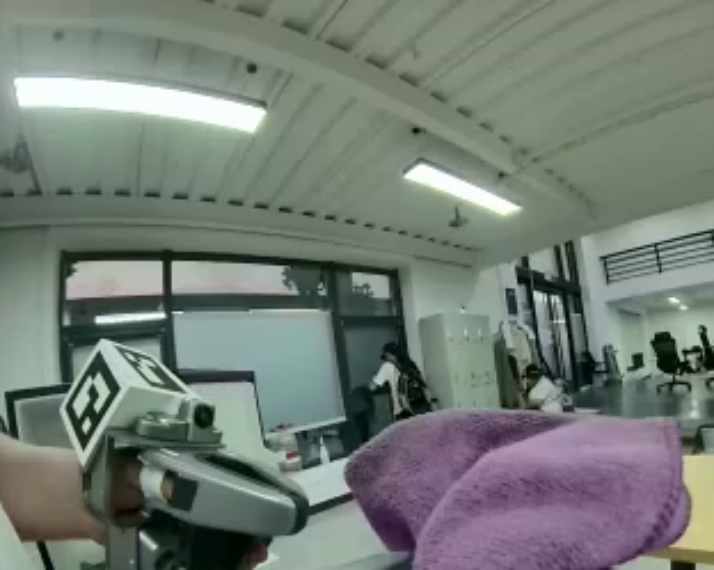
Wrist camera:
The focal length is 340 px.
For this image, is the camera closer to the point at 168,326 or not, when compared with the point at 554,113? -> No.
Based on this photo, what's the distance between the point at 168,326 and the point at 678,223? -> That's roughly 31.0 ft.
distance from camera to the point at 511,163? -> 8.6 ft.
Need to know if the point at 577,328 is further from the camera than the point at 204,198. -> Yes.
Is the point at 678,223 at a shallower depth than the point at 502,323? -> No.
